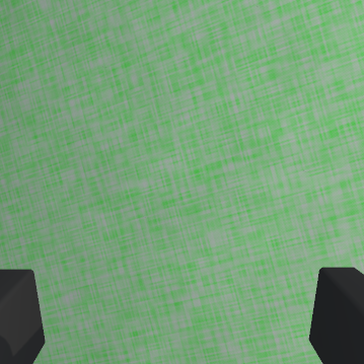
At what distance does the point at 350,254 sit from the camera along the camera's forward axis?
0.296 m

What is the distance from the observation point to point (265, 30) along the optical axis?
0.331 metres

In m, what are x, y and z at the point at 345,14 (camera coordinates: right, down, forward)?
(0.149, -0.150, 0.319)

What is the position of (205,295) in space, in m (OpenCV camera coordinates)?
(0.024, 0.116, 0.316)

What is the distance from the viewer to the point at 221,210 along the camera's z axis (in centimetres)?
32.2

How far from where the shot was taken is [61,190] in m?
0.356

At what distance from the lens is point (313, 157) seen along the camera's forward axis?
311mm

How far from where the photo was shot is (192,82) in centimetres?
34.0

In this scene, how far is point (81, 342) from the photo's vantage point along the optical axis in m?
0.335

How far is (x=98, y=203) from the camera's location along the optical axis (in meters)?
0.346

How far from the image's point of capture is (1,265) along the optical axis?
0.361 meters

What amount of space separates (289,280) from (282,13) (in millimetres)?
253

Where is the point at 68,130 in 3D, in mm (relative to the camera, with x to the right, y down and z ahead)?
(-122, -54, 360)
